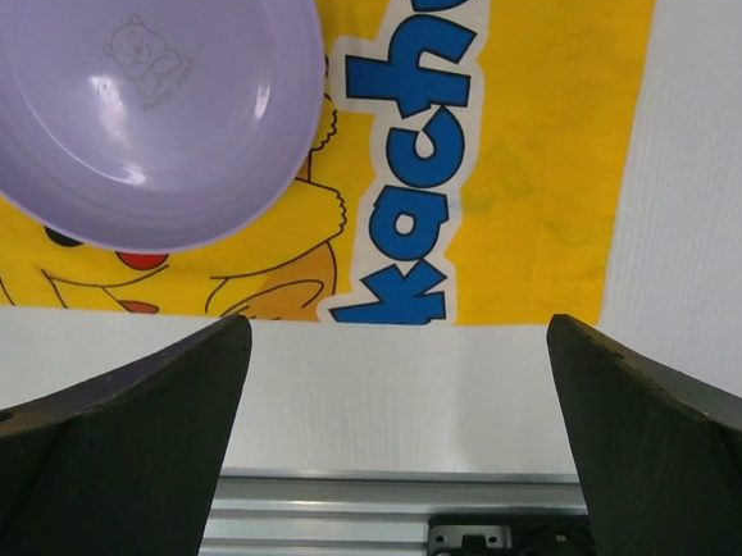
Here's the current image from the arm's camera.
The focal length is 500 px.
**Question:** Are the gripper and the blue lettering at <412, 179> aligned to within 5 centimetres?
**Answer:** no

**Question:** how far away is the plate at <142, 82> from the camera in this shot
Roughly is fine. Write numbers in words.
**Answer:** twenty-seven centimetres

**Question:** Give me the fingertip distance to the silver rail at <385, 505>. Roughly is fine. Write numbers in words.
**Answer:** twenty-nine centimetres

